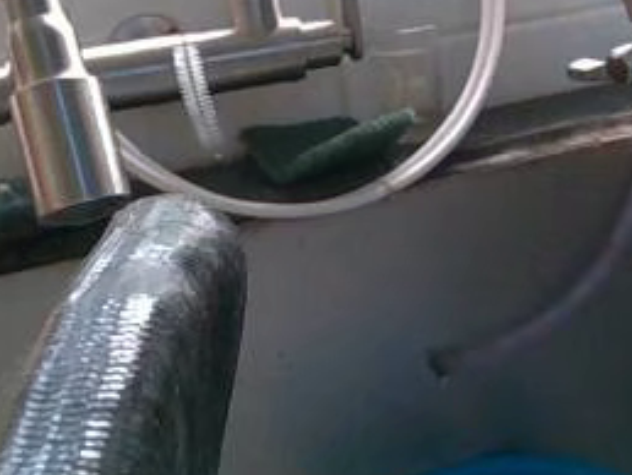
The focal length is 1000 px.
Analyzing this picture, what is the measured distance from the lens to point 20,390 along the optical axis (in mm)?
66

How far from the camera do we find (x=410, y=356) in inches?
19.57

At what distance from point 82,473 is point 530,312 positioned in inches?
18.34

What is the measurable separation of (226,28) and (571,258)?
8.41 inches

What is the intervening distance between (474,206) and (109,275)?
0.41 metres

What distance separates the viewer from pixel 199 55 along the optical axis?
440mm

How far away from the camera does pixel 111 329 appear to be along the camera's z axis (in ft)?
0.23

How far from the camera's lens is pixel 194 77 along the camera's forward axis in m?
0.42

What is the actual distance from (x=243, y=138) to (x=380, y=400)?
150 millimetres

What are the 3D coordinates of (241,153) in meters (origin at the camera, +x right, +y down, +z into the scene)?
(-0.037, -0.044, 0.496)

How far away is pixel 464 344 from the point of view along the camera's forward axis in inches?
19.82

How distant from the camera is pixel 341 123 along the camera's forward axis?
19.36 inches

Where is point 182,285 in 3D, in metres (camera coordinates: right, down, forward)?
(-0.011, 0.004, 0.081)

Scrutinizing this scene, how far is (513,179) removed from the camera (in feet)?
1.58

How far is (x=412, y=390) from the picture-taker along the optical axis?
0.50 m

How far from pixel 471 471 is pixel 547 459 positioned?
0.04 m

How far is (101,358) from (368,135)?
38.4 centimetres

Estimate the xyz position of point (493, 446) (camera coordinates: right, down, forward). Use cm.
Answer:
(9.6, 11.2, 52.3)
